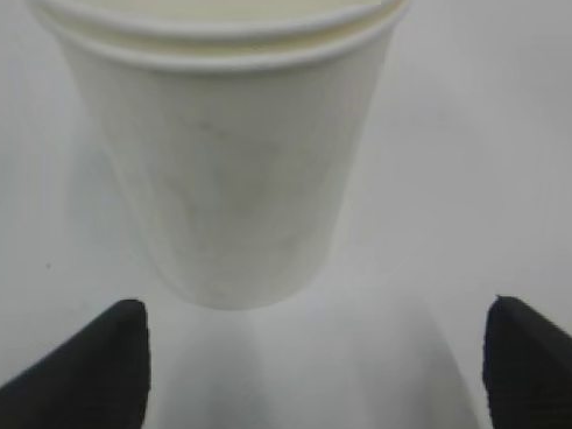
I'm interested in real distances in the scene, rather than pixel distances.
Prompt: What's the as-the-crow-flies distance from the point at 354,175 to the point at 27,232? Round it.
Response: Around 10 centimetres.

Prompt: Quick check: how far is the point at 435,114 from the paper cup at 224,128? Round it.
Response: Close to 13 centimetres.

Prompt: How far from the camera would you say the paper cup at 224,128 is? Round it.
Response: Approximately 10 centimetres.

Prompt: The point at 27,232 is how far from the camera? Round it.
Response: It's 17 centimetres away.

